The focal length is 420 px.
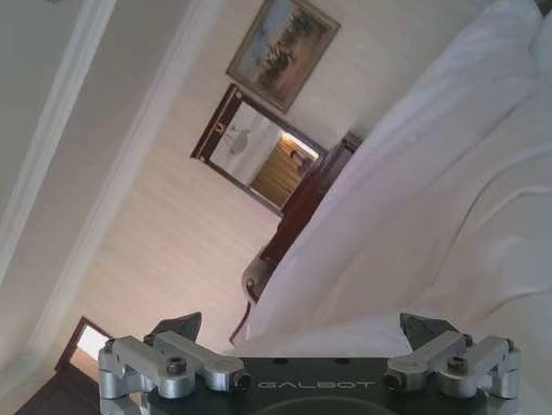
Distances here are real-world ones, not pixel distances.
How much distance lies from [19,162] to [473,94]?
9.879ft

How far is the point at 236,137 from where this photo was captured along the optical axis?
140.42 inches

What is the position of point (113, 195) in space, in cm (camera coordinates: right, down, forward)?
(-154.8, -11.7, 403.2)

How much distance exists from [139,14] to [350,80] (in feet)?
5.172

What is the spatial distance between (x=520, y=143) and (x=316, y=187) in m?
2.515

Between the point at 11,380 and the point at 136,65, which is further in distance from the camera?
the point at 11,380

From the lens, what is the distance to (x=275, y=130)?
3.482m

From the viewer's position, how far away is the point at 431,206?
529 mm

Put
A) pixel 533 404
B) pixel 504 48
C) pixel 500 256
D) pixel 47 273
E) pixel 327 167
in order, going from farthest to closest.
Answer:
pixel 47 273 > pixel 327 167 > pixel 504 48 > pixel 500 256 > pixel 533 404

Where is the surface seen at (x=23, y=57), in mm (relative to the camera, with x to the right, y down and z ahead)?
(-1399, -829, 2362)

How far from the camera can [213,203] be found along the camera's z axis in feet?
12.563

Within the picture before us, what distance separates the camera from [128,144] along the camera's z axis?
3.809 meters

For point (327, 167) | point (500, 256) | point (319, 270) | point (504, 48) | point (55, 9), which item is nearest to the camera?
point (500, 256)

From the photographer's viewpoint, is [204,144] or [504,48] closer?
[504,48]

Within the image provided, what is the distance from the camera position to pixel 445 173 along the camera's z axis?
0.573 meters

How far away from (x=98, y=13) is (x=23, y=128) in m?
0.870

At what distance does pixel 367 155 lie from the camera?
71.0 centimetres

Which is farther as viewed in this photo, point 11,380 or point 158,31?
point 11,380

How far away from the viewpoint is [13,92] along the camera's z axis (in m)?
2.464

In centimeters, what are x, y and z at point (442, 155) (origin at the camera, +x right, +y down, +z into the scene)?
(24.1, -7.5, 60.5)

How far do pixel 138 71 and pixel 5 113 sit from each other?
105.0cm

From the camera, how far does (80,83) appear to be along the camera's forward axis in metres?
2.738

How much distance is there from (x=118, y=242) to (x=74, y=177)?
3.163 feet
